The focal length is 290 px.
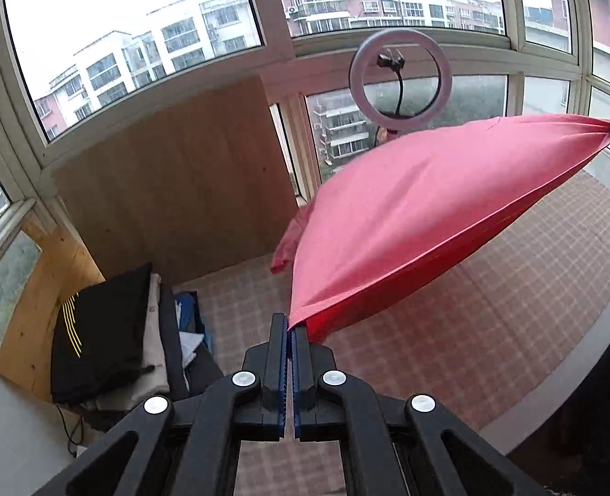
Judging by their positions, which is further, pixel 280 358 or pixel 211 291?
pixel 211 291

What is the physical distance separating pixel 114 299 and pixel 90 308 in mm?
59

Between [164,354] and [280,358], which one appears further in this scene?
[164,354]

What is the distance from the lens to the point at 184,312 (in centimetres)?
48.9

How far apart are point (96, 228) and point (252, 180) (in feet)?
1.305

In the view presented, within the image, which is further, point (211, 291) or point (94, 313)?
point (211, 291)

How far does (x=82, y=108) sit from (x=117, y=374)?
59.6cm

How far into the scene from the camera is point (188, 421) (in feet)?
0.200

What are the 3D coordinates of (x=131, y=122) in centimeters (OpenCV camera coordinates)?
(-36.0, -26.5, 47.1)

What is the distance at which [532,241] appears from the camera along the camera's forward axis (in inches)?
21.34

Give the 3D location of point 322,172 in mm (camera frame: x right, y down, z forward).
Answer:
(51, -210, 775)

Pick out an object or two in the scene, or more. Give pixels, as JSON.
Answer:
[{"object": "raised pink garment", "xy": [415, 220]}]

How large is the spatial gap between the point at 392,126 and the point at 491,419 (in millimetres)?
617

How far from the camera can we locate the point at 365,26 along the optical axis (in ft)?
1.712

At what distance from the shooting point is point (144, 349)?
1.190 feet

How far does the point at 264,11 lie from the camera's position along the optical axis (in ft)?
1.367

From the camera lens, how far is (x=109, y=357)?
32.9 cm

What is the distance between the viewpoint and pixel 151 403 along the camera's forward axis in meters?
0.061
